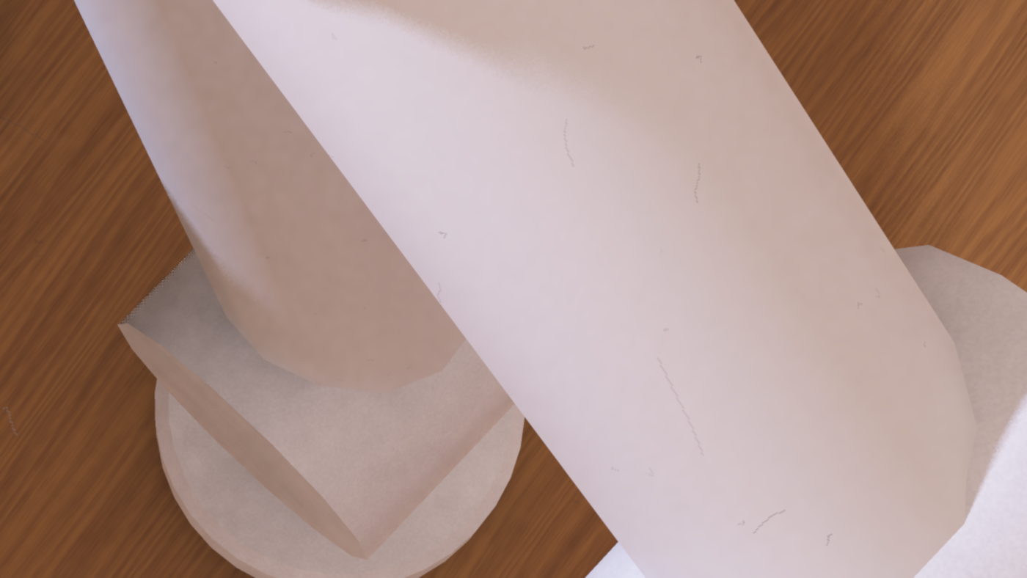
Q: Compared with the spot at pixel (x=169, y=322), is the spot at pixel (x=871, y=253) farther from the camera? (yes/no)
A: no
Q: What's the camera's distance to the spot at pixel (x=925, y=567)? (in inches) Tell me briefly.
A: 19.2 in.
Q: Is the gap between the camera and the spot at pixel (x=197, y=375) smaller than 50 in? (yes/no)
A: yes
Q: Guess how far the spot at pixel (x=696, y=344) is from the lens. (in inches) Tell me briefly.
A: About 18.1 in from the camera.
